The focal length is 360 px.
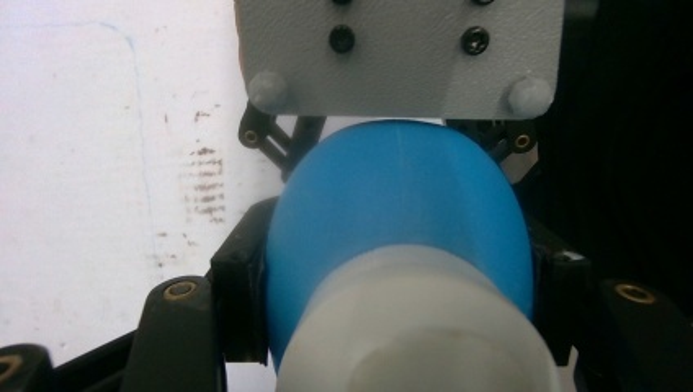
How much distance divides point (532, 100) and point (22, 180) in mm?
452

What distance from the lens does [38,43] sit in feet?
1.07

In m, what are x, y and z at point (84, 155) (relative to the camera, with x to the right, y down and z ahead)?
(-0.255, -0.039, 0.341)

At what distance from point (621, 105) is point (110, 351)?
451 millimetres

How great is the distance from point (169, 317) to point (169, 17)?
0.34 meters

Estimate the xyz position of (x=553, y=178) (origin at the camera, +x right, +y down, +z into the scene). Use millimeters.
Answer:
(269, -23, 461)

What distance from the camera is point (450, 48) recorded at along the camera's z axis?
0.09 m

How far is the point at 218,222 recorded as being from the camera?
34.2cm

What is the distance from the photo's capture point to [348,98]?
0.09 m

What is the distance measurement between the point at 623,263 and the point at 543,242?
0.41 metres

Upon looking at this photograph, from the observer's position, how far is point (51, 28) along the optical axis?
32.5 cm

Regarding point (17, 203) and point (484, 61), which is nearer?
point (484, 61)

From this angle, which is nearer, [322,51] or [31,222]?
[322,51]

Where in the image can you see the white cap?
(417, 327)

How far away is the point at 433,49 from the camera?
8.5 centimetres

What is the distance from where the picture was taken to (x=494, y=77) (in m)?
0.09

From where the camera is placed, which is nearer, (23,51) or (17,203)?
(23,51)

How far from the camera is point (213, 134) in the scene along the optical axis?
12.98 inches
